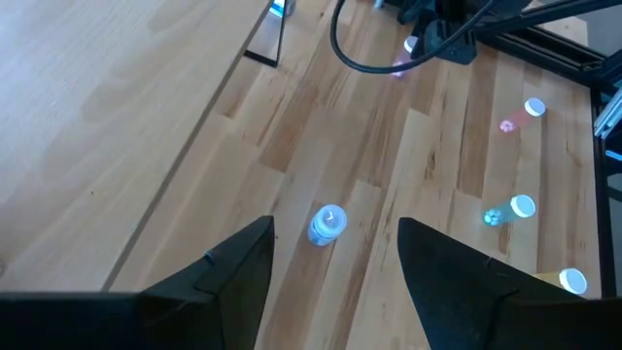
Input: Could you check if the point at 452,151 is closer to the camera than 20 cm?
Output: no
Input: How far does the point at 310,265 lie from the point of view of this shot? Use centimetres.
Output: about 36 cm
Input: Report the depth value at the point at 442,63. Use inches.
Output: about 20 in
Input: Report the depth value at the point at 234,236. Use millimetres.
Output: about 86 mm
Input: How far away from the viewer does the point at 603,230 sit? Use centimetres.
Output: about 45 cm
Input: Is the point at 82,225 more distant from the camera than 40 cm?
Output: no
